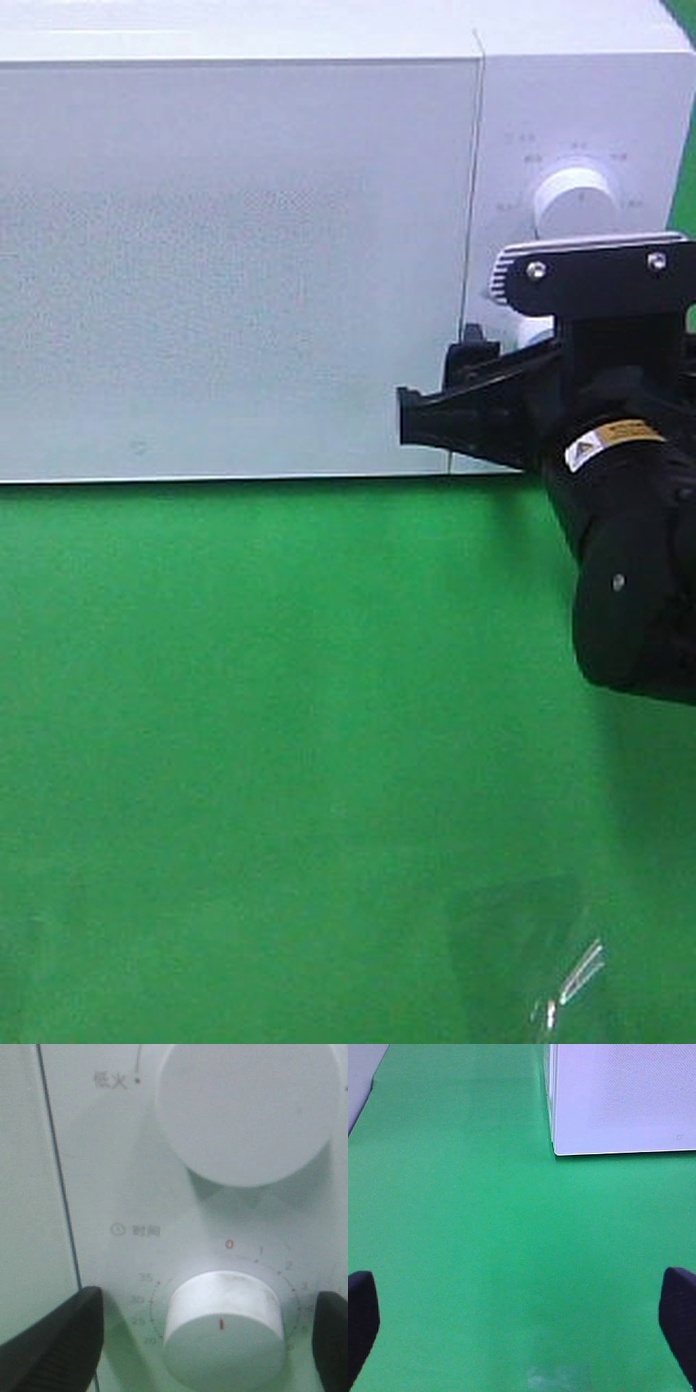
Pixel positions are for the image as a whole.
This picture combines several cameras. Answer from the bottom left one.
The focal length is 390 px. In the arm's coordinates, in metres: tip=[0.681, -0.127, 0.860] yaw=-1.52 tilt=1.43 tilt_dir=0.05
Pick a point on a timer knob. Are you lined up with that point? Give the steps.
Timer knob: at (224, 1326)
Spot straight below the gripper: (213, 1316)
Offset right in the image ≈ 0.002 m
Offset up in the image ≈ -0.012 m
Image right, in the arm's axes = (cos(yaw), sin(yaw)) = (cos(-1.52), sin(-1.52)) = (0.051, -0.999)
Image up, in the arm's axes = (-sin(yaw), cos(yaw)) = (0.999, 0.051)
Move = offset right × image right + offset up × image up = 0.002 × (0.051, -0.999) + (-0.012) × (0.999, 0.051) = (-0.012, -0.003) m
New position = tip + move = (0.681, -0.127) + (-0.012, -0.003) = (0.669, -0.130) m
Length of the move = √((-0.012)² + (-0.003)²) = 0.012 m
Lined up (within 0.02 m)? 0.012 < 0.02, so yes
